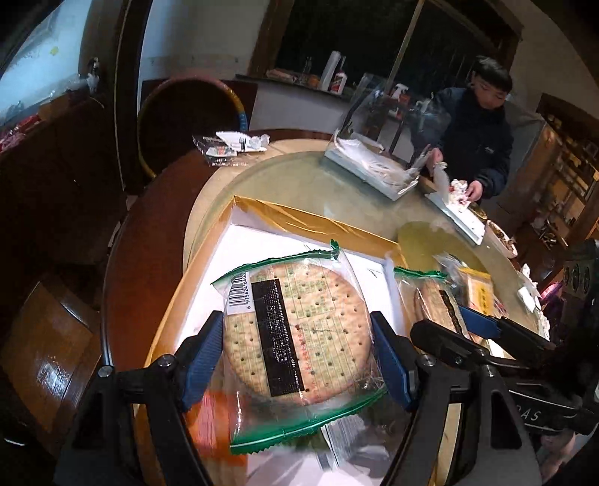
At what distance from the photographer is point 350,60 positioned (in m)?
1.082

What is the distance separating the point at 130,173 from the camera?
3.954ft

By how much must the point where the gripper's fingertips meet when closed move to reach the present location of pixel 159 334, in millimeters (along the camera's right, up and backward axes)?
(-95, -21, -1)

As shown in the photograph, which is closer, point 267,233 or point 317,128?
point 267,233

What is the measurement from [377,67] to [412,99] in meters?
1.193

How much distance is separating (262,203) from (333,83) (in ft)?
4.588

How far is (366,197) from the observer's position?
497 mm

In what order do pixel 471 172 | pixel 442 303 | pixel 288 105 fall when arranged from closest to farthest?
pixel 442 303, pixel 471 172, pixel 288 105

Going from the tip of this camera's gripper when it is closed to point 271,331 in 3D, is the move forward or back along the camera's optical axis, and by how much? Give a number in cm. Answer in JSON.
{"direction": "back", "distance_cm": 2.2}

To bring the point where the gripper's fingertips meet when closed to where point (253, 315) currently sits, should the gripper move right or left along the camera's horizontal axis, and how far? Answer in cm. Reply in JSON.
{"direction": "left", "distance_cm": 2.2}

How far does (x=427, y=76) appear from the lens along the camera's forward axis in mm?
1106

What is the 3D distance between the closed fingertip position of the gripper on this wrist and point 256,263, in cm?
3.8

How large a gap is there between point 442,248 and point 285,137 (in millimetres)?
553

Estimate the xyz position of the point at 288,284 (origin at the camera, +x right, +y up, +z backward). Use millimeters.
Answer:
(-5, -17, -126)

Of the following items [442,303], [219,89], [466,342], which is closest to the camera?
[466,342]

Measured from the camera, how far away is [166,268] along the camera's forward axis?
25.4cm

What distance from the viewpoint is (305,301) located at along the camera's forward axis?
0.119 meters

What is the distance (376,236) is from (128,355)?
32.7cm

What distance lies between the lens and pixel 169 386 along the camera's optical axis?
5.9 centimetres

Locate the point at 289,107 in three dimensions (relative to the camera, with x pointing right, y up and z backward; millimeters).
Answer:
(-51, 938, -1277)

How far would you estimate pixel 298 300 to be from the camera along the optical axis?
119 mm

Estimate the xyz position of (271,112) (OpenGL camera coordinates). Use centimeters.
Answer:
(-16.4, 90.7, -128.1)

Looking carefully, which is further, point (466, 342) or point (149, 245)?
point (149, 245)

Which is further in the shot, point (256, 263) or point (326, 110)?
point (326, 110)

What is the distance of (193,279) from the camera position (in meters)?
0.189

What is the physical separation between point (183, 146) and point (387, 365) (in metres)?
1.651

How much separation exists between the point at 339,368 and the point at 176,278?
0.227 m
